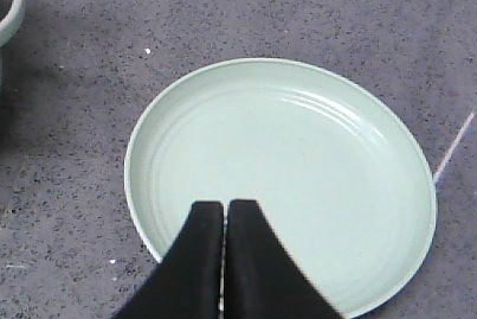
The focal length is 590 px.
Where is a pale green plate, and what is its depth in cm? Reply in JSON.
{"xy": [281, 133], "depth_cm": 42.2}
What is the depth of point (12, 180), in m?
0.39
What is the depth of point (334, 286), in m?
0.35
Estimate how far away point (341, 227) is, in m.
0.38
